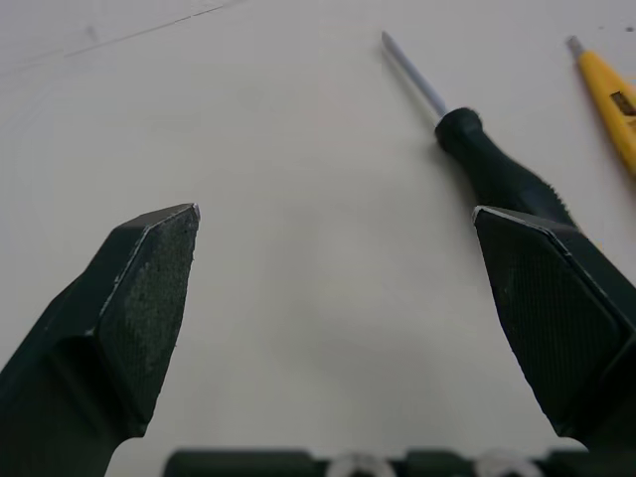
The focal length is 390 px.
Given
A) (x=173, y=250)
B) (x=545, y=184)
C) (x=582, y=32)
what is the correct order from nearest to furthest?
(x=173, y=250) → (x=545, y=184) → (x=582, y=32)

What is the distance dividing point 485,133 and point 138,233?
155 mm

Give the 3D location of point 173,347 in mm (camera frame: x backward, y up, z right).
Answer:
(-80, -23, -29)

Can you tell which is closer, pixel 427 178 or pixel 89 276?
pixel 89 276

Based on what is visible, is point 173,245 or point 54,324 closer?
point 54,324

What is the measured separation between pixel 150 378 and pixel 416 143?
158mm

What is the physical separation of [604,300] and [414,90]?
6.84 inches

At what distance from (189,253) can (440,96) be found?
16.3 cm

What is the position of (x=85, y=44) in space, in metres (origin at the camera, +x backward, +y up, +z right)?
(-0.309, 0.153, -0.184)

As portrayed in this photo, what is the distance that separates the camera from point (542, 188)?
15.1 cm

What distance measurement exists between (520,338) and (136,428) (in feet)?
0.241

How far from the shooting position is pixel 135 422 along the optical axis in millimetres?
65

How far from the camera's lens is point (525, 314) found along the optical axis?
0.075 meters

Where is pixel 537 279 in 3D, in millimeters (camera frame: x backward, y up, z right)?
(-71, -8, 41)

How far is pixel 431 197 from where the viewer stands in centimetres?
16.9

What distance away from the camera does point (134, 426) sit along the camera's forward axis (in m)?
0.066

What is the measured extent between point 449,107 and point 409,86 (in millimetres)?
27

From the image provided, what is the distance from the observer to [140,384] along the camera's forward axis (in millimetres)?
65

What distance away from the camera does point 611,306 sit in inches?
2.22

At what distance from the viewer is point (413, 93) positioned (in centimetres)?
20.6

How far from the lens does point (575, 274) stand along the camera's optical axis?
62 millimetres

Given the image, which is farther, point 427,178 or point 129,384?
point 427,178

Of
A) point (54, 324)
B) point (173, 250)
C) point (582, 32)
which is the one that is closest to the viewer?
point (54, 324)
